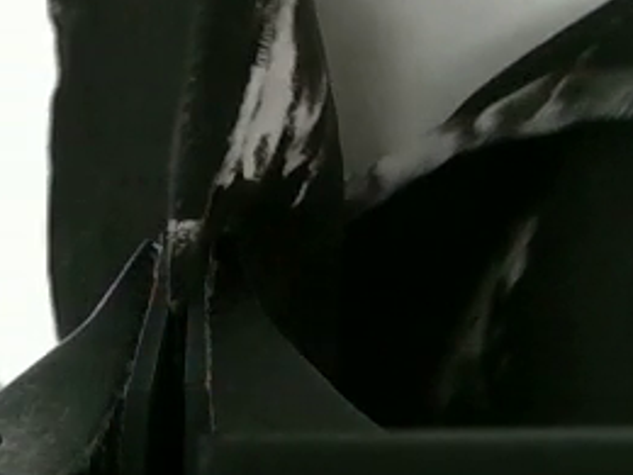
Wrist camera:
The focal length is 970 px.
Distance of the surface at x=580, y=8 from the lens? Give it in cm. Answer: approx. 18.9 cm
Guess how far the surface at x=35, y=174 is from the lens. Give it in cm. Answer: approx. 26.8 cm
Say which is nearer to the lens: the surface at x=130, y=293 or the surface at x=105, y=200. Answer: the surface at x=130, y=293
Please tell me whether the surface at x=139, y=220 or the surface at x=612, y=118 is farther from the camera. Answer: the surface at x=139, y=220
